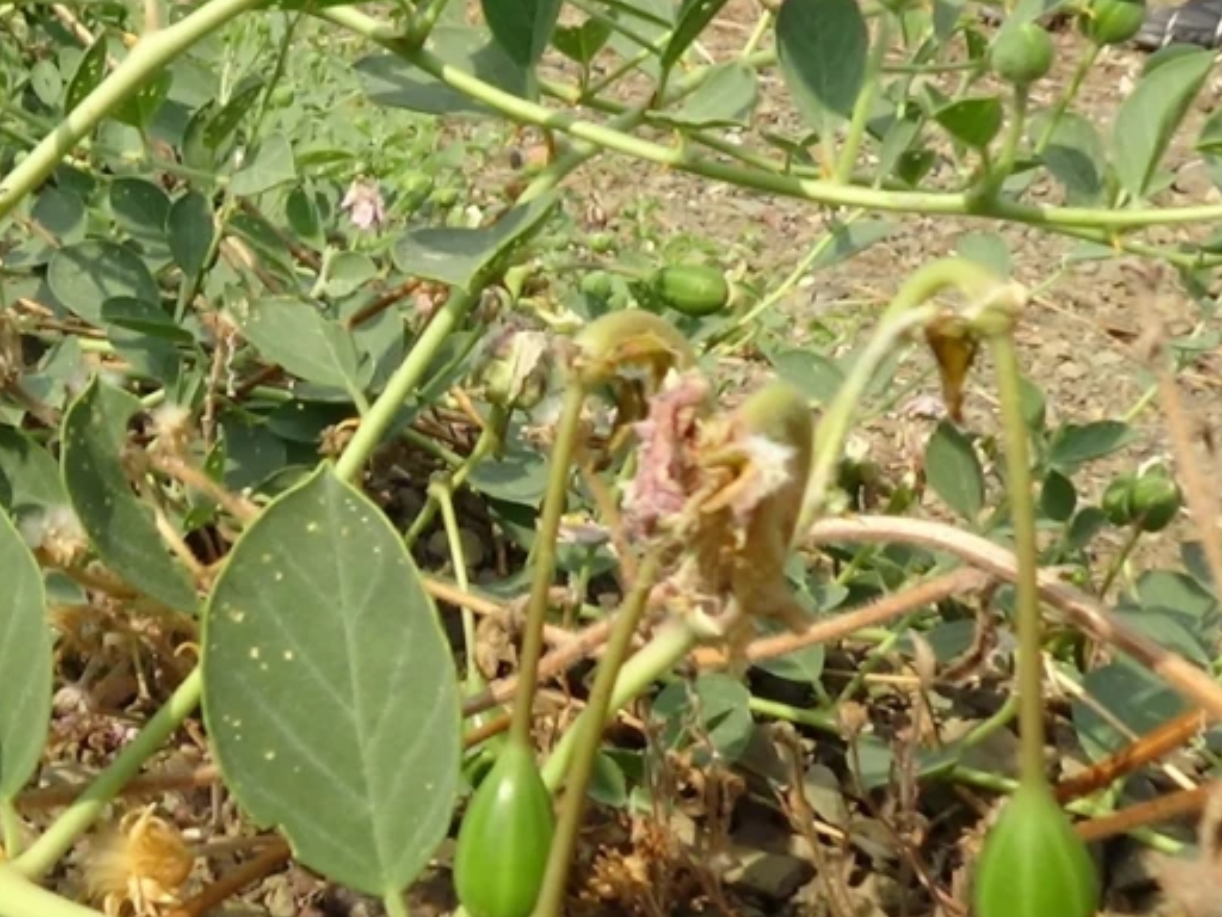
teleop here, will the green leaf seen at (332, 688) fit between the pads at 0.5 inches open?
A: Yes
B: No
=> B
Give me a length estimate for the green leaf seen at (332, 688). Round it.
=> 2 inches.
